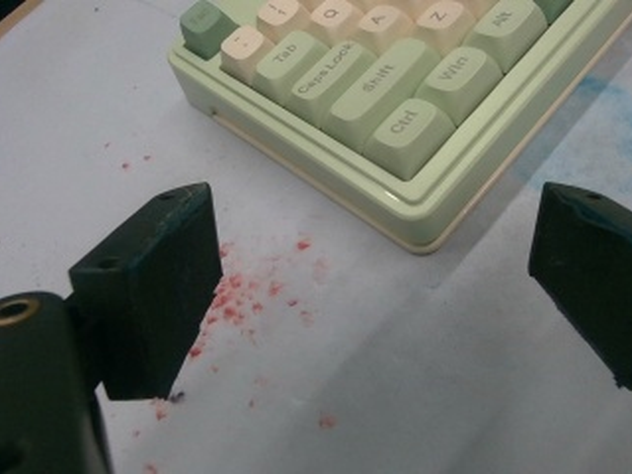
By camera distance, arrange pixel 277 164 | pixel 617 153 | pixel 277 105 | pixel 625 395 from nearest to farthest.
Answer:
pixel 625 395 < pixel 617 153 < pixel 277 105 < pixel 277 164

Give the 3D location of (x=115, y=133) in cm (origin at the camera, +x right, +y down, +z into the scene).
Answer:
(-10.1, -5.2, 22.6)

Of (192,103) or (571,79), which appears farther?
(192,103)

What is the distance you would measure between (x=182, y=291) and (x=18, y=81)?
0.944ft

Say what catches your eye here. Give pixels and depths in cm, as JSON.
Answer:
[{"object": "keyboard", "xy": [399, 89], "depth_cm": 12.9}]

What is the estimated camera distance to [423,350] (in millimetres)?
118

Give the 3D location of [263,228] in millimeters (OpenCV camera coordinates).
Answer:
(-19, -3, 161)

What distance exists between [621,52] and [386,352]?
0.129 meters

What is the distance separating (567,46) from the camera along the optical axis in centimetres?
12.3

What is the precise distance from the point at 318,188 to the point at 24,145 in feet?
0.632

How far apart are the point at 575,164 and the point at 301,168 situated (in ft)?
0.298

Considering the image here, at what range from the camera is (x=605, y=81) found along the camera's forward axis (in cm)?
13.5

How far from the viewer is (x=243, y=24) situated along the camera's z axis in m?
0.178

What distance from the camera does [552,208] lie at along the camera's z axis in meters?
0.090

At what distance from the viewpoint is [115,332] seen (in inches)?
2.92

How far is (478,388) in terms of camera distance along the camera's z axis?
10.8 cm

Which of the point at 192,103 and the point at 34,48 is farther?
the point at 34,48

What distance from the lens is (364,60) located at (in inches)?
5.51
